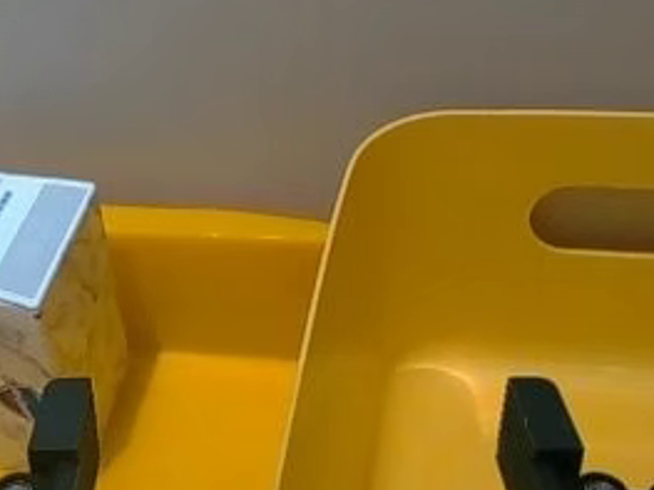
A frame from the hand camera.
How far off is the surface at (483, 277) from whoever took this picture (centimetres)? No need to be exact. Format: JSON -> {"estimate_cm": 38}
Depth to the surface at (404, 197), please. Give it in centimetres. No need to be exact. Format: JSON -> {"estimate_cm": 35}
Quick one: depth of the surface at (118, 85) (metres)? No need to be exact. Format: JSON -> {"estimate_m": 0.35}
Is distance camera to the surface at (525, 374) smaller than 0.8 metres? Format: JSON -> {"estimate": true}
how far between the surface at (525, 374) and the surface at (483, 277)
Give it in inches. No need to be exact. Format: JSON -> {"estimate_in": 2}
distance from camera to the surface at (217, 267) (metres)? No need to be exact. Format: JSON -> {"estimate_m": 0.37}
